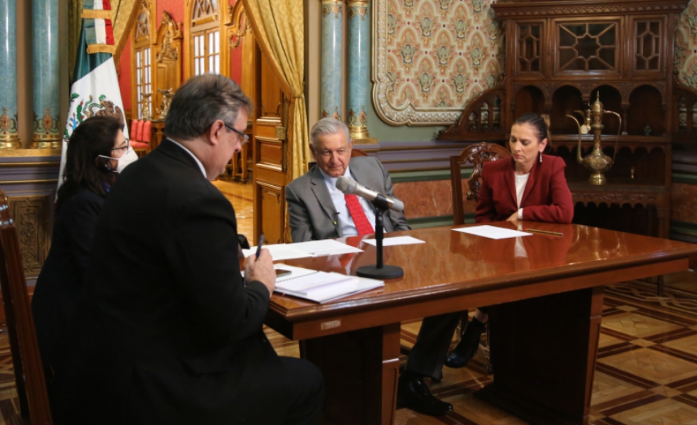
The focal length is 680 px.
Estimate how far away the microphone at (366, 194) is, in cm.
194.9
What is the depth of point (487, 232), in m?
2.955
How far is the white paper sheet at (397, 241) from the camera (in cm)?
275.6
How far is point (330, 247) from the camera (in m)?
2.559
